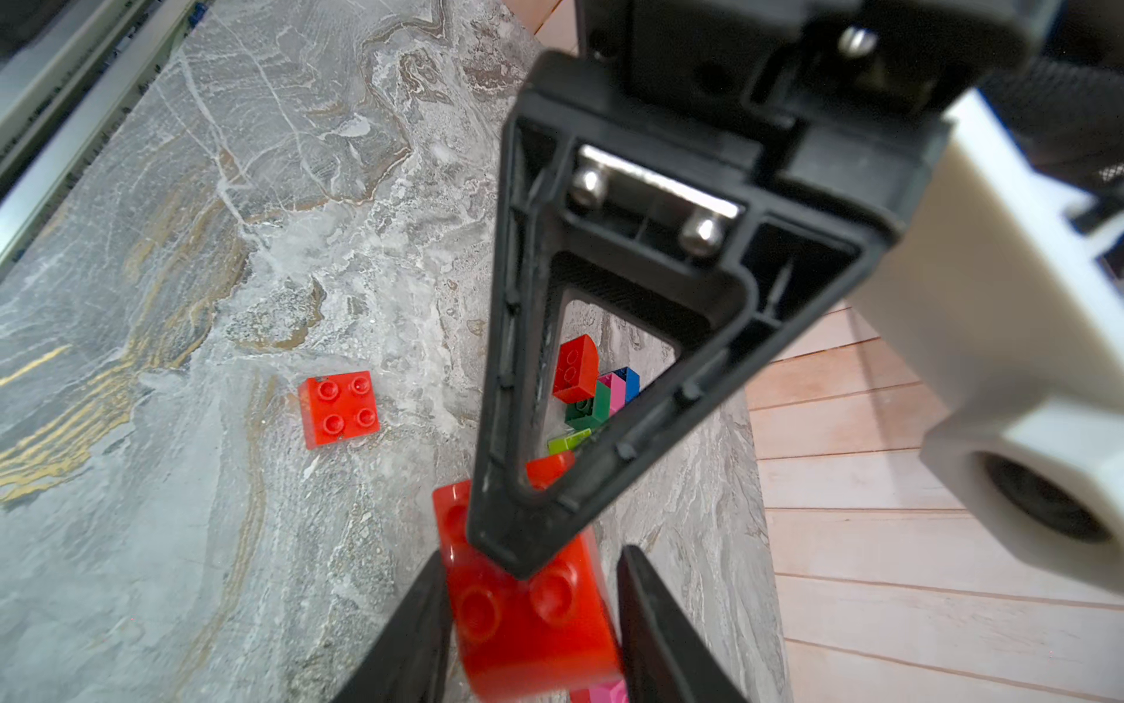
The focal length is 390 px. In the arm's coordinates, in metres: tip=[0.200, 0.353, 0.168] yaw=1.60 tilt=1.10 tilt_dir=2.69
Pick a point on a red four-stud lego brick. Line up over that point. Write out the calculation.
Red four-stud lego brick: pixel (536, 642)
Going straight down, the gripper lands at: (542, 570)
Offset right in the picture ≈ -0.006 m
Offset up in the picture ≈ -0.012 m
Picture right, in the arm's axes = (cos(yaw), sin(yaw)) = (cos(1.60), sin(1.60)) = (-0.029, 1.000)
Picture up, in the arm's axes = (-sin(yaw), cos(yaw)) = (-1.000, -0.029)
Move = offset right · picture right + offset up · picture up = -0.006 · (-0.029, 1.000) + (-0.012) · (-1.000, -0.029) = (0.012, -0.006) m
Goal = tip + move = (0.200, 0.353) + (0.012, -0.006) = (0.212, 0.347) m
Length of the move = √(0.012² + (-0.006)²) = 0.013 m
Lined up already (within 0.02 m)? 0.013 < 0.02, so yes
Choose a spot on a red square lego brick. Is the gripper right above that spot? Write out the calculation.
Red square lego brick: pixel (337, 399)
Going straight down, the gripper lands at: (542, 570)
Offset right in the picture ≈ -0.022 m
Offset up in the picture ≈ 0.069 m
Picture right, in the arm's axes = (cos(yaw), sin(yaw)) = (cos(1.60), sin(1.60)) = (-0.029, 1.000)
Picture up, in the arm's axes = (-sin(yaw), cos(yaw)) = (-1.000, -0.029)
Move = offset right · picture right + offset up · picture up = -0.022 · (-0.029, 1.000) + 0.069 · (-1.000, -0.029) = (-0.068, -0.024) m
Goal = tip + move = (0.200, 0.353) + (-0.068, -0.024) = (0.132, 0.329) m
Length of the move = √((-0.068)² + (-0.024)²) = 0.072 m
Lined up (within 0.02 m)? 0.072 ≥ 0.02, so no
